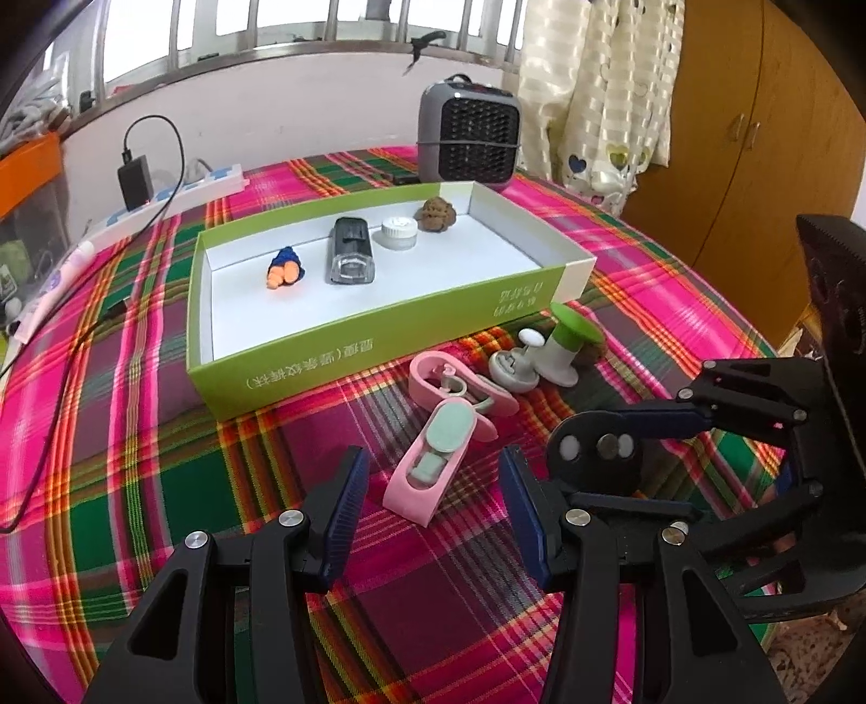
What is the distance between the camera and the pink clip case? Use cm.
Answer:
11.5
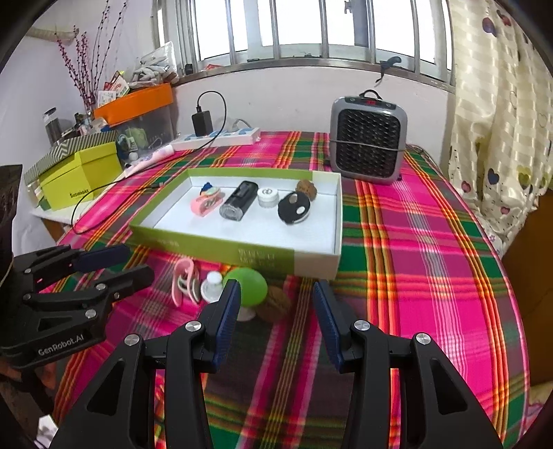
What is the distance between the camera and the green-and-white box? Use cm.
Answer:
19.0
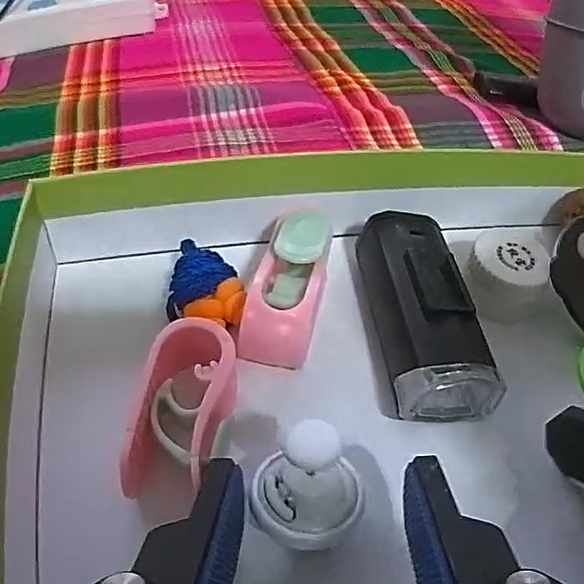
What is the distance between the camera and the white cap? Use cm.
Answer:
17.4
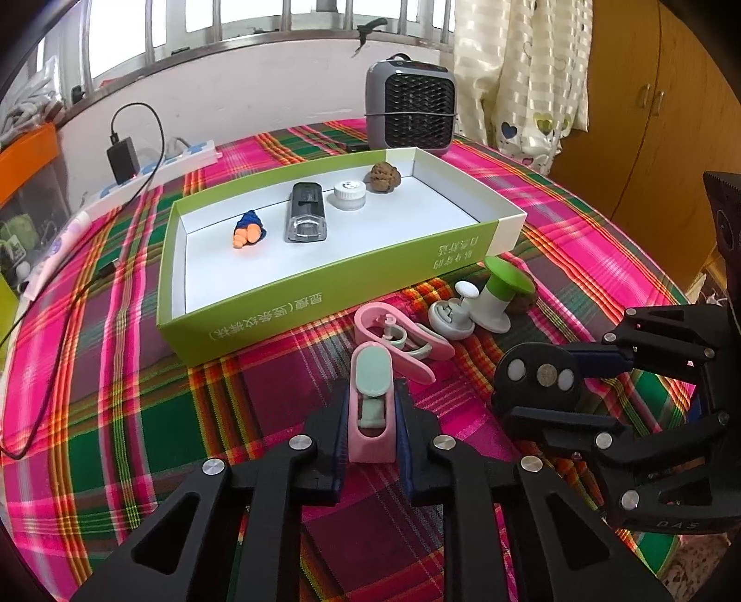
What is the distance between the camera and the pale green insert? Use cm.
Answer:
10.5
